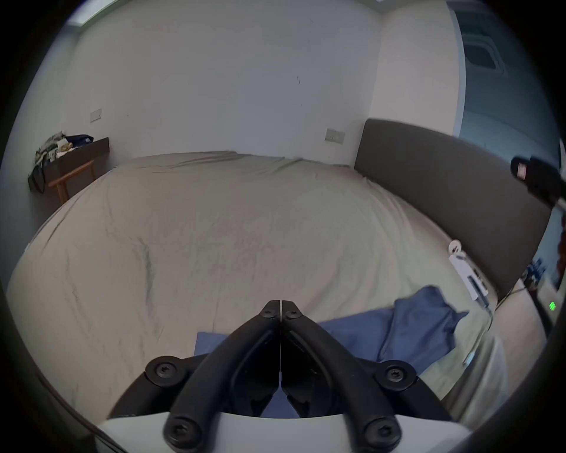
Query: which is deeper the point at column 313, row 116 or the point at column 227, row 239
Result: the point at column 313, row 116
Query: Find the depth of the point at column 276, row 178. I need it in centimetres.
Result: about 78.9 centimetres
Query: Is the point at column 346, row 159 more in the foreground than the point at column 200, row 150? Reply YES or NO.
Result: NO
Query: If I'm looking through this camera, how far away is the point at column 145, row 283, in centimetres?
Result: about 23.4 centimetres
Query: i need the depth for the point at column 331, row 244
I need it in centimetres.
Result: about 41.9 centimetres
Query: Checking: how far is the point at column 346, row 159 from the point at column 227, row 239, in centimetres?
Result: about 139.6 centimetres
